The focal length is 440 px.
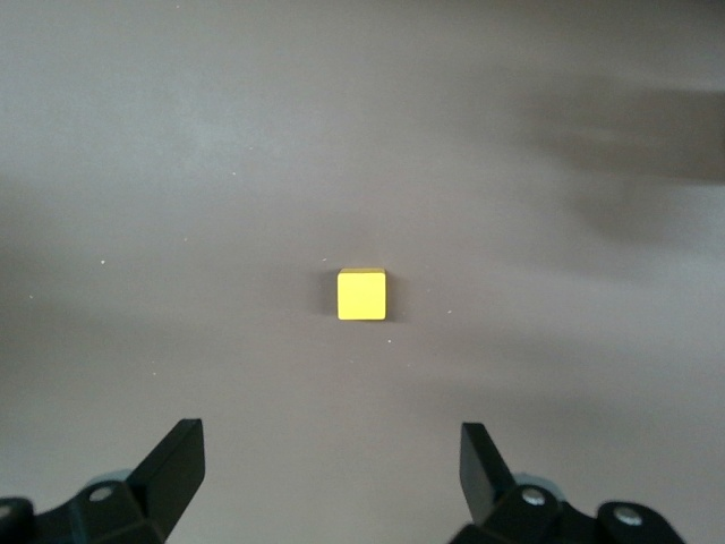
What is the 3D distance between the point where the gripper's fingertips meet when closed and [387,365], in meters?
0.361

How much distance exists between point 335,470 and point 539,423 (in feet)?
0.831

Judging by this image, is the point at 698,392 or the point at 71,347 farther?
the point at 71,347

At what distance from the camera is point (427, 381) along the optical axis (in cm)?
51.9

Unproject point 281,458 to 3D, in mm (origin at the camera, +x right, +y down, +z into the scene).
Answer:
(-104, 229, 541)

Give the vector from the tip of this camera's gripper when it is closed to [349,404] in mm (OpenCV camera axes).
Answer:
(-8, 97, 364)

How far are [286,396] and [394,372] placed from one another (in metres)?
0.135

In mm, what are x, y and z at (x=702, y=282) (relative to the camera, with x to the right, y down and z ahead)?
(380, 10, 489)

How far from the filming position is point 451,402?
0.521m

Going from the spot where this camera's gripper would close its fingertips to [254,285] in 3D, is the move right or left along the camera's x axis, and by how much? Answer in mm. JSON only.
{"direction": "left", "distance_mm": 120}

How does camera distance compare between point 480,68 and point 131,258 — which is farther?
point 131,258

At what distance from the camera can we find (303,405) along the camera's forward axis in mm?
531

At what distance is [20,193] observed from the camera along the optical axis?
517 millimetres

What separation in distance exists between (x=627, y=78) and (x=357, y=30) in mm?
295

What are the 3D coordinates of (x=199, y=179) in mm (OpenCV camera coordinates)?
(-191, -109, 504)

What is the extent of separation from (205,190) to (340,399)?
292 mm

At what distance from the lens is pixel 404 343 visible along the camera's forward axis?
0.515 metres

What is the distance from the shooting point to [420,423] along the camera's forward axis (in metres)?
0.526

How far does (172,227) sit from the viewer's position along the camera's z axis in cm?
51.2

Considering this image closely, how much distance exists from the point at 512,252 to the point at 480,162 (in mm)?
107

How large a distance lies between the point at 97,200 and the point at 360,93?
0.331m

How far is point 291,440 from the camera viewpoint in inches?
21.14

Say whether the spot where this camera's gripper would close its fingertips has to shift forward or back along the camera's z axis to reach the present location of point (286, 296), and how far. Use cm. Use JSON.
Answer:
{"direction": "forward", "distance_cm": 35.1}

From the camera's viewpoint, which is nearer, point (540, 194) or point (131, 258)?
point (540, 194)

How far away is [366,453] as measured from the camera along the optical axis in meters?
0.534

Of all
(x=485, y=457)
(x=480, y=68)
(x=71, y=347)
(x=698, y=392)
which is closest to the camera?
(x=485, y=457)

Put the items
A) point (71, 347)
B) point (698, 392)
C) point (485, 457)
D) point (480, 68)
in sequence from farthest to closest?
point (71, 347), point (698, 392), point (480, 68), point (485, 457)
